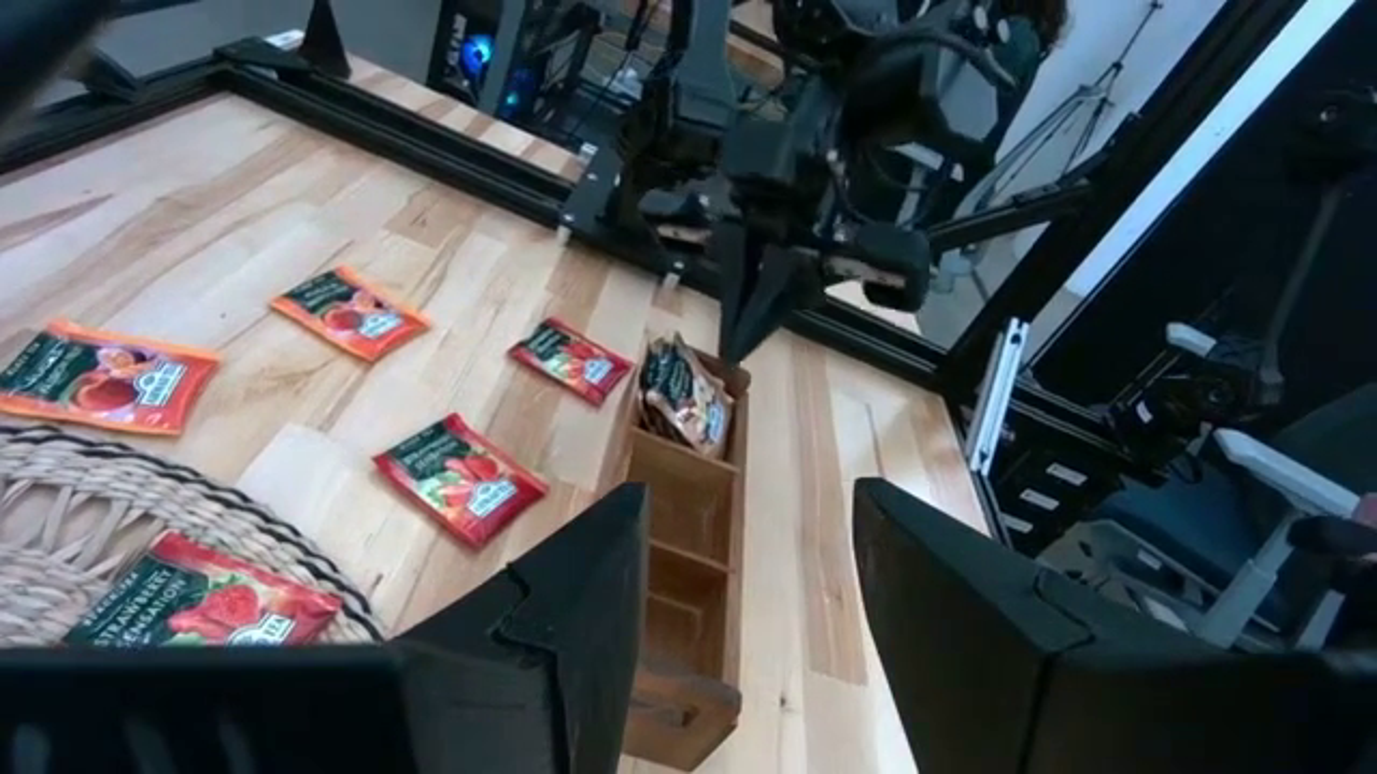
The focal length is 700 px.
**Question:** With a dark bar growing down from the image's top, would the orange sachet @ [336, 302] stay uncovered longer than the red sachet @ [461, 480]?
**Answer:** no

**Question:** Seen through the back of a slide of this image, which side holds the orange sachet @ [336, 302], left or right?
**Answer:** right

